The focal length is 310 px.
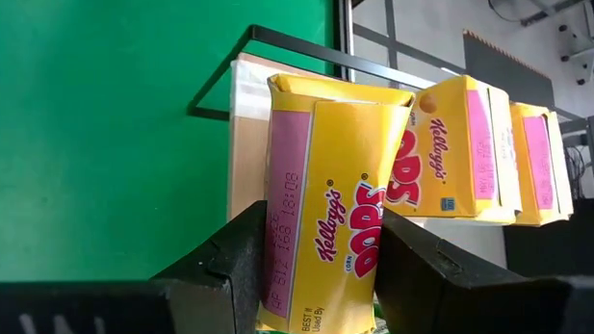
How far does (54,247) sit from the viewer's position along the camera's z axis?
0.270m

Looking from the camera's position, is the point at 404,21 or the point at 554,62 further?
the point at 554,62

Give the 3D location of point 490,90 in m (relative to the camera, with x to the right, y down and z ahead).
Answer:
(0.099, -0.039, 0.161)

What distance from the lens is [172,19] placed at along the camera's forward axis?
1.157 ft

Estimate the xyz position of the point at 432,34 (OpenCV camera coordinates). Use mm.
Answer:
(879, -861, 2042)

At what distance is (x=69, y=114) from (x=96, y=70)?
0.050 m

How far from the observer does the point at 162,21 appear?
34.6 cm

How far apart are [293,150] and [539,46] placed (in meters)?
3.741

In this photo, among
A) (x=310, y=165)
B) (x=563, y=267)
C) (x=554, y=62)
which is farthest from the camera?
(x=554, y=62)

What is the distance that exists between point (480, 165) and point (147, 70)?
32.1cm

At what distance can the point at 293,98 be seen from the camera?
81 mm

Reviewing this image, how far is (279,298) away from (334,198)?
0.106ft

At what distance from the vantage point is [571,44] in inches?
129.14

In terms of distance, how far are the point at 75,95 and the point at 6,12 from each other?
8.6cm

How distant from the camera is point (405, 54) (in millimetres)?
1866

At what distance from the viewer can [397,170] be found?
0.618 ft

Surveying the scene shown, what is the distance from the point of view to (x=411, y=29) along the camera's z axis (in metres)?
1.936

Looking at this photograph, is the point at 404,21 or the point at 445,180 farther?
the point at 404,21

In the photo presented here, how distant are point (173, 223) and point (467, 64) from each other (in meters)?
2.416

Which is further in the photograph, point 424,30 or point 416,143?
point 424,30

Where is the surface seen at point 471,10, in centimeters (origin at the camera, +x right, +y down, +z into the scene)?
(129.9, -117.0, 234.5)

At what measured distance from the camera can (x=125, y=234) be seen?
30.0 cm

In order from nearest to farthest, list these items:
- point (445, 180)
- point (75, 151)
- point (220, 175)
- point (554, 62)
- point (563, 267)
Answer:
1. point (445, 180)
2. point (75, 151)
3. point (220, 175)
4. point (563, 267)
5. point (554, 62)
